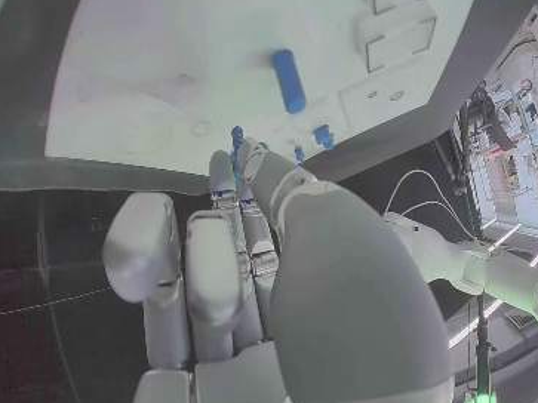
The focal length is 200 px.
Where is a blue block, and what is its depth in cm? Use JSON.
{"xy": [283, 64], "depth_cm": 12.9}
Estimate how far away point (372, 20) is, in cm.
11.6
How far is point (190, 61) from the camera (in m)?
0.106
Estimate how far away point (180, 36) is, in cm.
8.6
